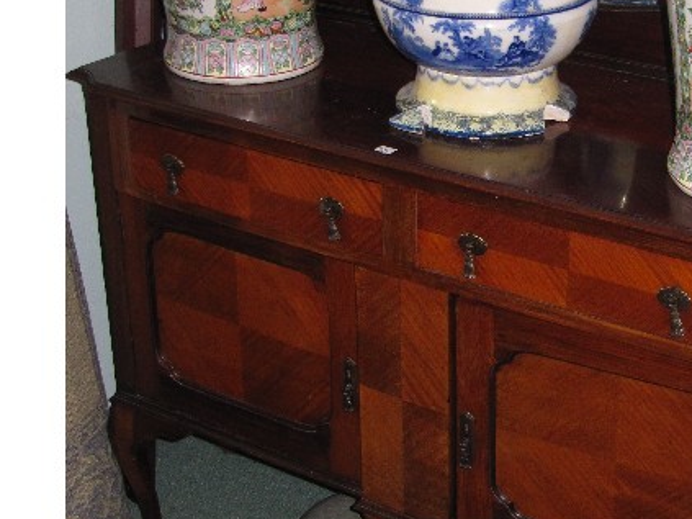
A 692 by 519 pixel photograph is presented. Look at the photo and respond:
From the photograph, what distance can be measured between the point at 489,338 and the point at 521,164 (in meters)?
0.24

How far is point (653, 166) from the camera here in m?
1.61

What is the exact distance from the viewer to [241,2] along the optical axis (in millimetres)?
1896

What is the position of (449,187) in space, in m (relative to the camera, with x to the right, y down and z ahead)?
(0.13, -0.09, 1.63)

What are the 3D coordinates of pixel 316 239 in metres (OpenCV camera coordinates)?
(-0.04, -0.03, 1.82)

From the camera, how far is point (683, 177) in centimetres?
152

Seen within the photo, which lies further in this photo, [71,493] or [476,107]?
[71,493]

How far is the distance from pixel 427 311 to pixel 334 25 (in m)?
0.63

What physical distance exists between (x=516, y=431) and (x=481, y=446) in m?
0.07

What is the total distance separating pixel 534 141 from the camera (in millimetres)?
1697

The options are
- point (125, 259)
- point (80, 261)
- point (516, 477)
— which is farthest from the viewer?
point (80, 261)

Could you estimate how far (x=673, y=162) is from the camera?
1.55 m

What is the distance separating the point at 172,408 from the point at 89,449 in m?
0.24

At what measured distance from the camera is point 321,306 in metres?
1.89

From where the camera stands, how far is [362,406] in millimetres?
1906

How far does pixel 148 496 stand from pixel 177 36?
2.72ft

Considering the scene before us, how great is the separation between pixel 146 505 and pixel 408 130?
95 cm

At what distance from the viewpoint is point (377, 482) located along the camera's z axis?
1950 millimetres

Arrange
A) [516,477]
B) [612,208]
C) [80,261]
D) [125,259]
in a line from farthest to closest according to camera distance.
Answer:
[80,261]
[125,259]
[516,477]
[612,208]

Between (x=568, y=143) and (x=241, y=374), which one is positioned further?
(x=241, y=374)

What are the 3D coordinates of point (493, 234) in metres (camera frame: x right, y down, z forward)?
(0.18, -0.03, 1.62)

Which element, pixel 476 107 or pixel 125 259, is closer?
pixel 476 107

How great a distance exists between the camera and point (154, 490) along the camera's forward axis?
7.72ft
